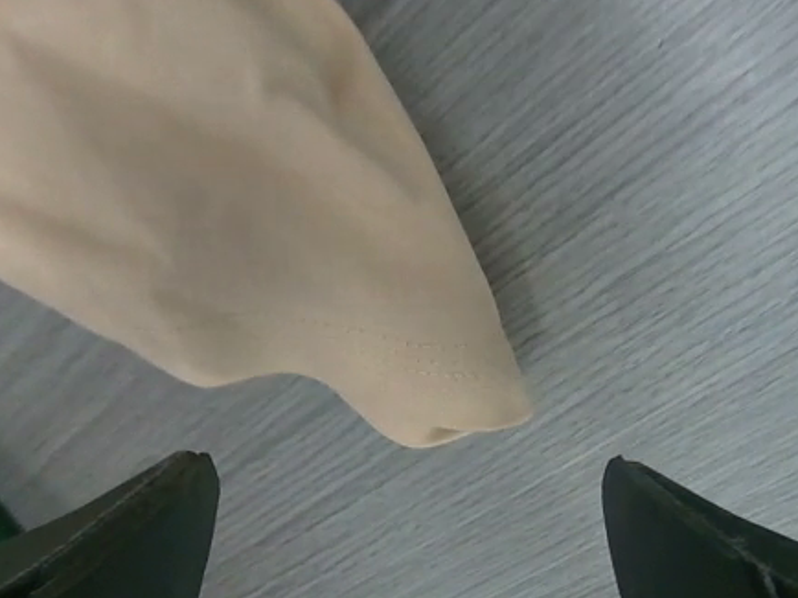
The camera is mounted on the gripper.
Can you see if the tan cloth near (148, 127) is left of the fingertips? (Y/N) Y
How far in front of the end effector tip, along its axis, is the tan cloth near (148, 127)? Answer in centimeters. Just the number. 4.1
